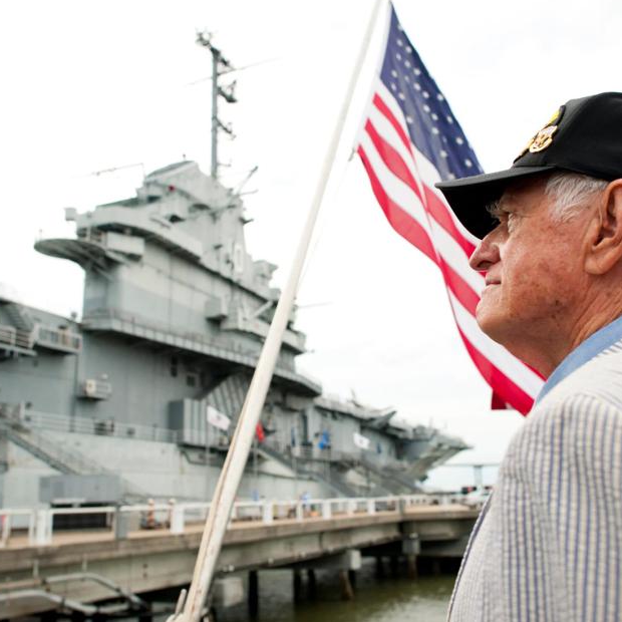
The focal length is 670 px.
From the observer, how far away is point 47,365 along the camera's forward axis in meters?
22.0

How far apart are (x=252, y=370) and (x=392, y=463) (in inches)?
881

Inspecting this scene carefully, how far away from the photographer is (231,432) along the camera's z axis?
97.3 feet

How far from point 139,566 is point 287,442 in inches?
921

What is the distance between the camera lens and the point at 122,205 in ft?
94.2

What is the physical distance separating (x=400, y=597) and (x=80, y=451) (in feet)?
38.0

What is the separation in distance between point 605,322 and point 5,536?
11.9 meters

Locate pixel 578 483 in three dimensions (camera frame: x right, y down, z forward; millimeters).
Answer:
(286, 184, 719)

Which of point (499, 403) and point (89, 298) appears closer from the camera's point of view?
point (499, 403)

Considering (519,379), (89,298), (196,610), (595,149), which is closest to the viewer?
(595,149)

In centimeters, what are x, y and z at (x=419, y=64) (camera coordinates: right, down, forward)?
(108, -245, 661)

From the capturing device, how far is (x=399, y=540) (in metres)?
27.2

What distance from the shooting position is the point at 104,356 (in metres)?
24.4

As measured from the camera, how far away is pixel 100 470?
1981 cm

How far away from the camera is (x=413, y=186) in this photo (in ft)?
19.0

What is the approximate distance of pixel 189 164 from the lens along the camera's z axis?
3012cm

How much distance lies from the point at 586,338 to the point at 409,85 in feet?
18.7

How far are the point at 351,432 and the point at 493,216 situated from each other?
44.9 m

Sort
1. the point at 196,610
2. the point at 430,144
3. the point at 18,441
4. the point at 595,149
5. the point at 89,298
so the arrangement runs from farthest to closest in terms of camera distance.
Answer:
the point at 89,298
the point at 18,441
the point at 430,144
the point at 196,610
the point at 595,149

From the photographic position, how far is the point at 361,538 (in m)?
22.7

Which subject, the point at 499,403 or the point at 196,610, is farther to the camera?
the point at 499,403

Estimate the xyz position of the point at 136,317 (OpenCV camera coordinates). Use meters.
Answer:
(-6.58, 0.24, 25.33)
